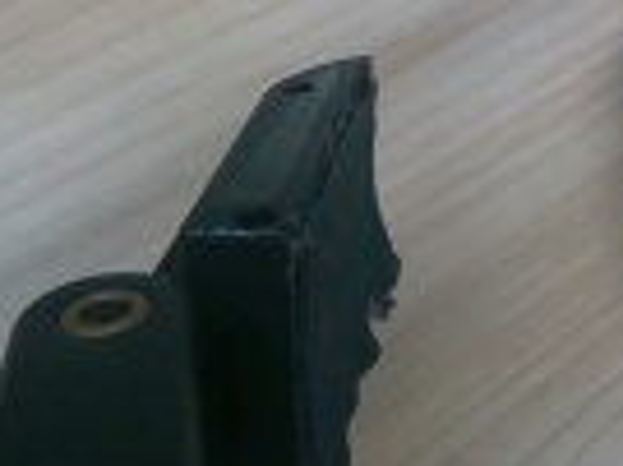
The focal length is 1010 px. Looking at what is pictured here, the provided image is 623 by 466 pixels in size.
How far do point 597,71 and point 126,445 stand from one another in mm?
147

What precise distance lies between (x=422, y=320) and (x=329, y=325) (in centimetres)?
8.9

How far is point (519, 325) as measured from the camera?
17.4 centimetres

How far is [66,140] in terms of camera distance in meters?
0.184

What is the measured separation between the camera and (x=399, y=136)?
0.606 feet

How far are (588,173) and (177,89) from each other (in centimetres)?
7.7

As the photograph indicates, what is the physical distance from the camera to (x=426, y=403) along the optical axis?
6.69 inches

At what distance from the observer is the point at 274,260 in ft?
0.259

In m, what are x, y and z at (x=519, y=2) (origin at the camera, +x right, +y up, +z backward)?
(0.041, 0.046, -0.194)

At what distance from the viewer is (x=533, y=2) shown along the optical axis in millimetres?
194

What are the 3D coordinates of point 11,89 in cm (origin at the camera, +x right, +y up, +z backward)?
(-5.2, 2.6, -18.7)

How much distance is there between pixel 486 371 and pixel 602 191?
0.040 m

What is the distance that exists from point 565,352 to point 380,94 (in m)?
0.058

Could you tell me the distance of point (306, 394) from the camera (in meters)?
0.082

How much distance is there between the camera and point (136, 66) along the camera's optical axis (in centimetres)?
18.8

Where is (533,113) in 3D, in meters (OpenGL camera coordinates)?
(0.042, 0.023, -0.186)

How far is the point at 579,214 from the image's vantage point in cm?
18.0

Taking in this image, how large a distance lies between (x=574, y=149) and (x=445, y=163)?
0.025 meters
